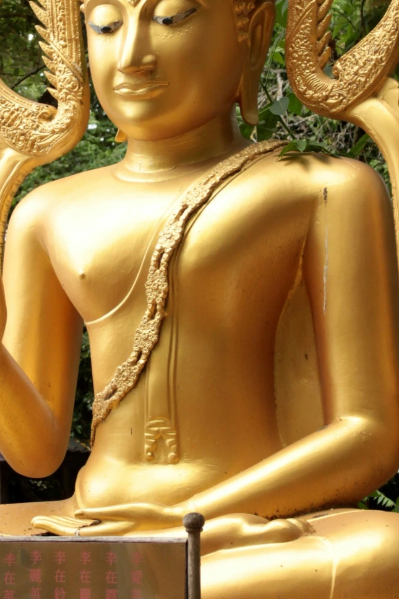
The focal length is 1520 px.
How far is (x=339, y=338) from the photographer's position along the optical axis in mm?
3707

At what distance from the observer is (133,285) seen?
12.8 feet

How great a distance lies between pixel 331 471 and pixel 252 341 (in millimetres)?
442

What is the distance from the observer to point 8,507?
12.9 ft

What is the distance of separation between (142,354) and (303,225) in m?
0.51

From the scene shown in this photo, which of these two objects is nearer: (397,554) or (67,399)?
(397,554)

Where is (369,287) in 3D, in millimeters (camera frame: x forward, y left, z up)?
(3754, -416, 31)

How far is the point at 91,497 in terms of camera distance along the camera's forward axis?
149 inches

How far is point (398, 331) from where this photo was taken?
377 centimetres

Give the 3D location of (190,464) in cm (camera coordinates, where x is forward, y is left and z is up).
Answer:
(374, 2, -40)

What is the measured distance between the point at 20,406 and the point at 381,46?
4.37 ft

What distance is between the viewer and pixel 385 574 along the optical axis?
3.16 metres

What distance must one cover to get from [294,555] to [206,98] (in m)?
1.33

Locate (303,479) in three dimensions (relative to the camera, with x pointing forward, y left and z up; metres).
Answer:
(3.54, -0.24, -0.41)

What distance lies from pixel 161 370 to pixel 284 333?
351 millimetres

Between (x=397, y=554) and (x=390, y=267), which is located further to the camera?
(x=390, y=267)

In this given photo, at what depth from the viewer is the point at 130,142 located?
4.18 meters

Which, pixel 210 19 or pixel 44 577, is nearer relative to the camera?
pixel 44 577

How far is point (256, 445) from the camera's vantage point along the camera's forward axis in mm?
3791

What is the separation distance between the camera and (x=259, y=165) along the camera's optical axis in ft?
12.8

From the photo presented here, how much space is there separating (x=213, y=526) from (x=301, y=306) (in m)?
0.77
